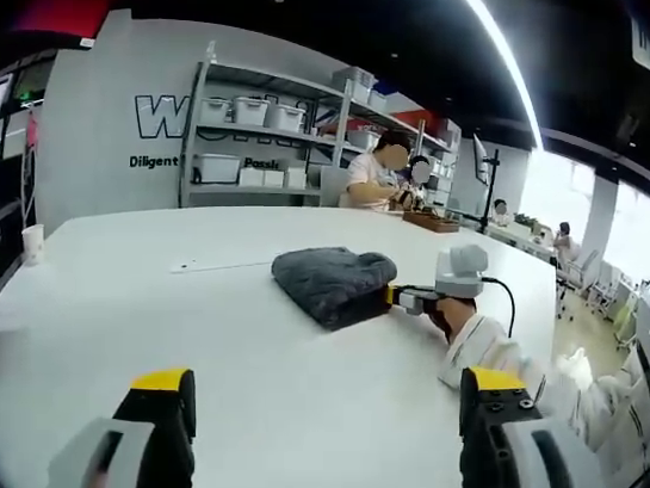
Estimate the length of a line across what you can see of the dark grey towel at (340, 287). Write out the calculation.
Actual size ≈ 16.9 cm
Edges: (284, 290), (385, 285)
Apparent size = √((385 − 284)² + (290 − 285)²) = 101 px
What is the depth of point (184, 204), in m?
1.849
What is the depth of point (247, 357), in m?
0.274
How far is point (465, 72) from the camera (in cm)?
238.5
